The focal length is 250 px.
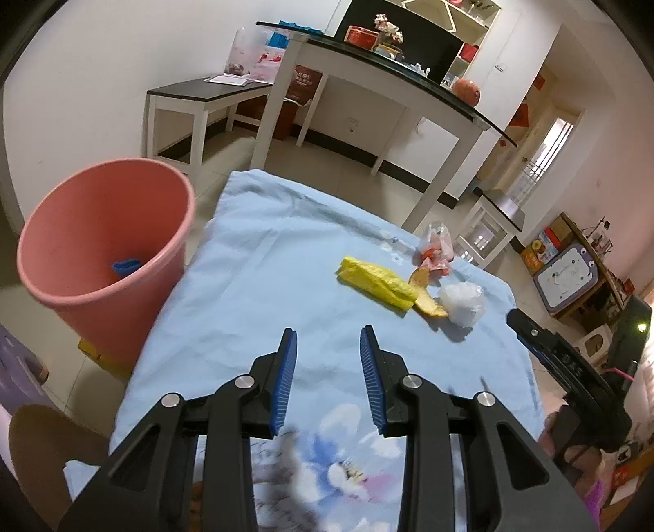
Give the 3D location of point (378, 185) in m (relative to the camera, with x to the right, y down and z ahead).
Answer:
(0.355, -0.587, 1.693)

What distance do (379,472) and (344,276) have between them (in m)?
0.199

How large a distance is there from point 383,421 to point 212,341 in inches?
6.06

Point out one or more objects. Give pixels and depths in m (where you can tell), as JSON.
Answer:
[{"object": "low bench", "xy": [204, 92], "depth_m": 0.704}, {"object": "light-blue cloth", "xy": [262, 262], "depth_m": 0.247}, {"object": "orange peel", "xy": [427, 305], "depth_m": 0.288}, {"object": "folded yellow bag", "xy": [378, 285], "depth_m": 0.267}, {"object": "red-and-clear wrapper", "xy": [437, 250]}, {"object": "pink bin", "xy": [102, 242]}]

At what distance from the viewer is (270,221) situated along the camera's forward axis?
0.285m

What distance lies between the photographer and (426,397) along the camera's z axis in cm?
6.7

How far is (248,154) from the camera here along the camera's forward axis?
4.444 feet

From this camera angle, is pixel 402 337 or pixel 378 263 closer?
pixel 402 337

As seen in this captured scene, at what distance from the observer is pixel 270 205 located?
11.88 inches

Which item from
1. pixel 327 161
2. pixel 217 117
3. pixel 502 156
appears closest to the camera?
pixel 217 117

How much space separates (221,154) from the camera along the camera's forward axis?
125.9 centimetres

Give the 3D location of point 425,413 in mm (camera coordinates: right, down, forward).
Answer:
(28, 42, 60)

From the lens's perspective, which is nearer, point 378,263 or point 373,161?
point 378,263

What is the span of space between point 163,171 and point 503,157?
367.9cm

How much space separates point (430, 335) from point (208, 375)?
23.4 cm

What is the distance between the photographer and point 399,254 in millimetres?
342

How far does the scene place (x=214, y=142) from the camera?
4.352 ft

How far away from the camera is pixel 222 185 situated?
1078 millimetres
